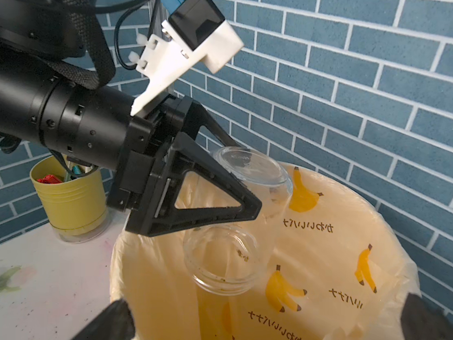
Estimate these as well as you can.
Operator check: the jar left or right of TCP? Pretty sure it's left.
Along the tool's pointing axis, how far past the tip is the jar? That'd be 0.094 m.
